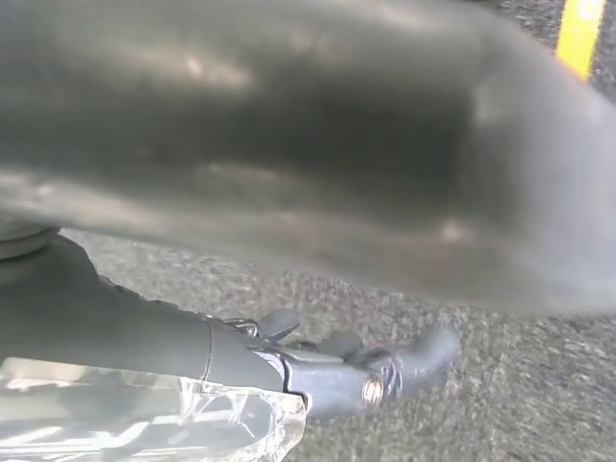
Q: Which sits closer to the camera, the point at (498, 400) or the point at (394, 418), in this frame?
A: the point at (498, 400)
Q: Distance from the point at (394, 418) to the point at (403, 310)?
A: 181mm
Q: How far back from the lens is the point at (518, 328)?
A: 548mm
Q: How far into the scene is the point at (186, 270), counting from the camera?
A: 902mm
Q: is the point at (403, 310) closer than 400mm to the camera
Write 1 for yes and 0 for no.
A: 0
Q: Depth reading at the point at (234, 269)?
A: 830mm
